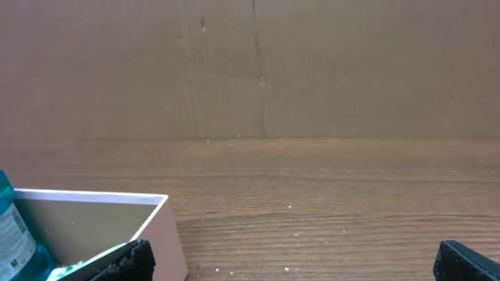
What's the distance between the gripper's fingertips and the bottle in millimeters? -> I estimate 327 mm.
